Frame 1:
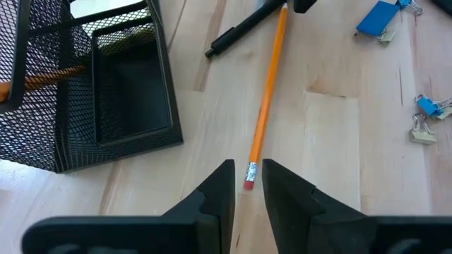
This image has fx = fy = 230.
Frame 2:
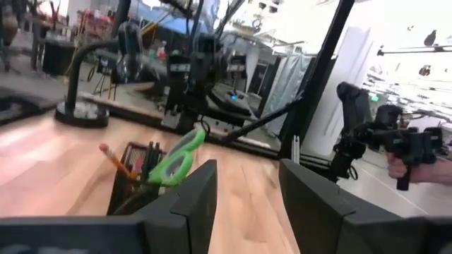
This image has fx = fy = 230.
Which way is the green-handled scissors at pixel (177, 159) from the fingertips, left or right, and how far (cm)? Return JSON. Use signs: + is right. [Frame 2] {"right_cm": -6.6}
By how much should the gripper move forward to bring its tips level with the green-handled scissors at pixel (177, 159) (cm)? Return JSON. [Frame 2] {"value_cm": 12.5}
